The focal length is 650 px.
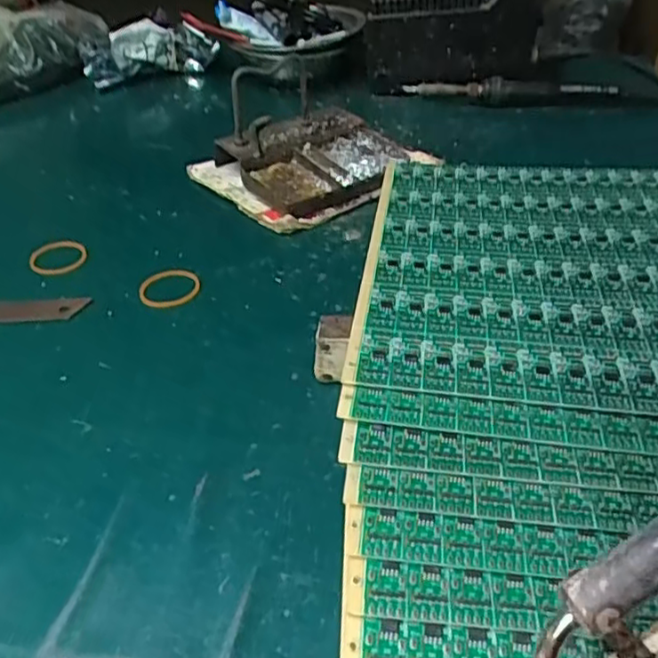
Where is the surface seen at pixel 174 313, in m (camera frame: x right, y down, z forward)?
(-0.083, -0.008, 0.348)

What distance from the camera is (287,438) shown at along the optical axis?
0.919ft

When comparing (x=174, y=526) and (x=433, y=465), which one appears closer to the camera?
(x=433, y=465)

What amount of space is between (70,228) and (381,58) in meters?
0.331

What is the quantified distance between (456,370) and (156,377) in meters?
0.148

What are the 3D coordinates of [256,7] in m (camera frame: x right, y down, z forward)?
(-0.069, -0.306, 0.616)

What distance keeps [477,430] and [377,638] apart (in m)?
0.076

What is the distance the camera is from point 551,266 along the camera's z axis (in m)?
0.291

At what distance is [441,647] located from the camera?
0.572 ft

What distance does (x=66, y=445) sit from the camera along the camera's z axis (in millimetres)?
277

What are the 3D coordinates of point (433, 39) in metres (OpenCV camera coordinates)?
(0.091, -0.252, 0.563)

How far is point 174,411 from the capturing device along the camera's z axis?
29.2 cm

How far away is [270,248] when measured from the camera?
39.5cm

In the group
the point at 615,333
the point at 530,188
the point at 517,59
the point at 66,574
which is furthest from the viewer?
the point at 517,59

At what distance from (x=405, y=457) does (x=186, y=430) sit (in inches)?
4.40

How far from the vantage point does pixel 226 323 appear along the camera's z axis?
0.342 m

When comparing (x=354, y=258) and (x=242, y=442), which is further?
(x=354, y=258)

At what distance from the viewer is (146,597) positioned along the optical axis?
8.81 inches

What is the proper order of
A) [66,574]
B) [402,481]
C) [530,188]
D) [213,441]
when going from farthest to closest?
[530,188], [213,441], [66,574], [402,481]

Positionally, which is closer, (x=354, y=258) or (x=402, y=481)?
(x=402, y=481)

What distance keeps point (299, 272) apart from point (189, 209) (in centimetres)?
10.6

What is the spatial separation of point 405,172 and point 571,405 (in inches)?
7.76

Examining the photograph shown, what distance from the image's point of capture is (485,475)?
0.681 feet
